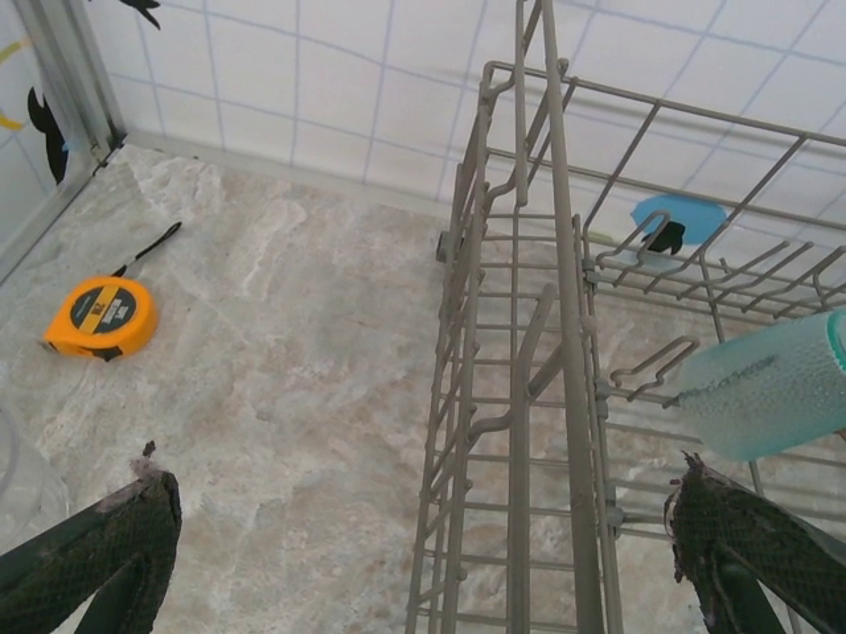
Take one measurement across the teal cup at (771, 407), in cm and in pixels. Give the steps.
Physical span ≈ 7.0 cm
Edges: (747, 335), (785, 449)
Apparent span = √((785 - 747)² + (449 - 335)²) = 120 px
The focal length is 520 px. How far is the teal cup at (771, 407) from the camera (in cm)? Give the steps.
Distance = focal length · physical span / apparent span = 520 · 7.0 / 120 = 30.3 cm
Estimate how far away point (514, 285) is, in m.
0.425
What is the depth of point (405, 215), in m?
0.481
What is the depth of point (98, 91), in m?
0.468
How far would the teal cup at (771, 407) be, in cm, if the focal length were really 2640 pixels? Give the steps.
Distance = focal length · physical span / apparent span = 2640 · 7.0 / 120 = 154.0 cm
